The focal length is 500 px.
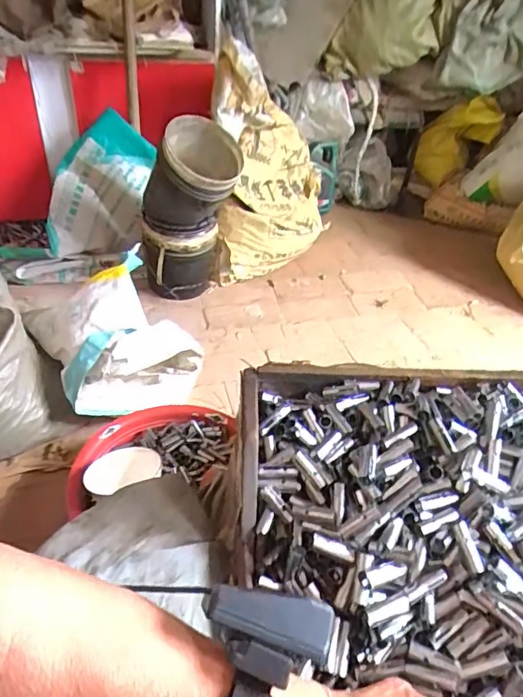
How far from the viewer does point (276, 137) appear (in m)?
1.759

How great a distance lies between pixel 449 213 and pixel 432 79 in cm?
54.1

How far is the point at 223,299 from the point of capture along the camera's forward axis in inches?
62.78

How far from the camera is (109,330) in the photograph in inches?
39.01

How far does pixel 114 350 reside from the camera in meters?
0.988

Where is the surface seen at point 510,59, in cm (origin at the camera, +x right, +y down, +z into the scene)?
(98.3, -113.9, 195.5)

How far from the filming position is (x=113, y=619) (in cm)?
26.1

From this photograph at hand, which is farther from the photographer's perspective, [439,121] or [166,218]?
[439,121]

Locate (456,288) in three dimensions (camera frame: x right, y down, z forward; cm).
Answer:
(70.2, -21.8, 178.6)

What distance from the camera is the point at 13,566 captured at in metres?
0.259

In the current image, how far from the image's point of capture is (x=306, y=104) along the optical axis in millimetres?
2099

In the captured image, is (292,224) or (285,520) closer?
(285,520)

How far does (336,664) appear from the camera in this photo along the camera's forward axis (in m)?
0.375

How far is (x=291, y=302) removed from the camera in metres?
1.619

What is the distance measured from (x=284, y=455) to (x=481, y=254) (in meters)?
1.750

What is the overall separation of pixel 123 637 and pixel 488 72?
2.299 meters

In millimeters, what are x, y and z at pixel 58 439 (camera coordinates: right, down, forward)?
(-435, 195, 1060)

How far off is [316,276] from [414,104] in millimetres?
966

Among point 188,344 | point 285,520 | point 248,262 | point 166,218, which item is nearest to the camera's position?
point 285,520

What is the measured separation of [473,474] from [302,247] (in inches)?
55.22

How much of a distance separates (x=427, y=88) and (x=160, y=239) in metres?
1.390

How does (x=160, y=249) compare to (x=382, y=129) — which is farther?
(x=382, y=129)

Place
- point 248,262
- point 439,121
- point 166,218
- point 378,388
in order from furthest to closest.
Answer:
point 439,121, point 248,262, point 166,218, point 378,388
